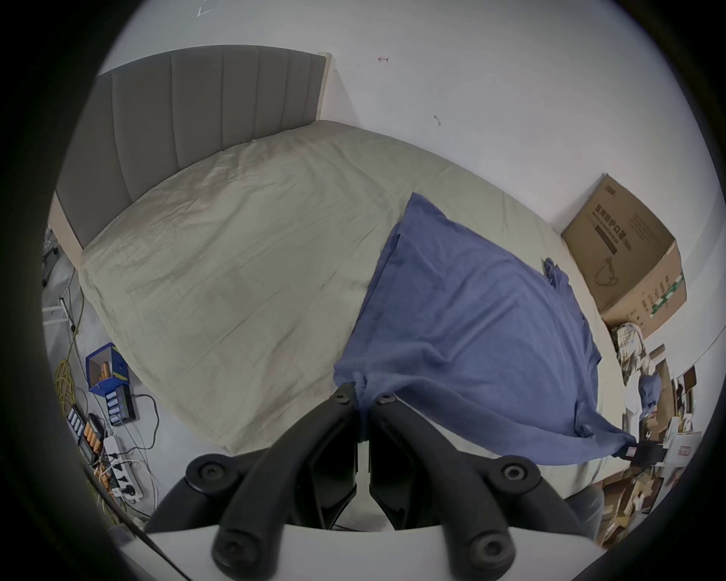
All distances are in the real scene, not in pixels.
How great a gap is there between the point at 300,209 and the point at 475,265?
33.0cm

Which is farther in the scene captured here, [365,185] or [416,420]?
[365,185]

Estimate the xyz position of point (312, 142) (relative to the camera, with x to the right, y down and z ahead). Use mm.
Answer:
(-167, -486, 581)

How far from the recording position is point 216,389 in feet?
0.534

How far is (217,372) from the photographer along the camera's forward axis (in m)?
0.172

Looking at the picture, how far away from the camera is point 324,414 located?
0.076m

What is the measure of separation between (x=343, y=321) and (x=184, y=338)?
0.187 meters

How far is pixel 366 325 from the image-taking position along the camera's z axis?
24.6 centimetres

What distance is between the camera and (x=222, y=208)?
30.7cm

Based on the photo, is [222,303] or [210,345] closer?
[210,345]

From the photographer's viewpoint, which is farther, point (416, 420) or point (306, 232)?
point (306, 232)

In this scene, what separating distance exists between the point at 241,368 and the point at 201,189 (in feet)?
1.272

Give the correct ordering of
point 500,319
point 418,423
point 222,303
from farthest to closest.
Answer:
point 500,319, point 222,303, point 418,423

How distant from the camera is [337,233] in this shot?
33.0cm

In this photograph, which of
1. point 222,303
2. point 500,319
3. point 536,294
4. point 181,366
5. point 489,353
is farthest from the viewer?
point 536,294

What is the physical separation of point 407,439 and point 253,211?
1.241 ft

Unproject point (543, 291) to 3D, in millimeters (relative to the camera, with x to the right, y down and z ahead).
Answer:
(429, 0, 394)

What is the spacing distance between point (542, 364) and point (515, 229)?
0.484m

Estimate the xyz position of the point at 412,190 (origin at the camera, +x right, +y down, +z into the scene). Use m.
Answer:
(0.124, -0.256, 0.497)

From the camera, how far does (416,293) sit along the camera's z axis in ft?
0.953

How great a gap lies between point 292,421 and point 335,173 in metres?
0.498

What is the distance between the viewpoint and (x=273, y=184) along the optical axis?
1.243 feet

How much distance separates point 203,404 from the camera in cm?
14.9
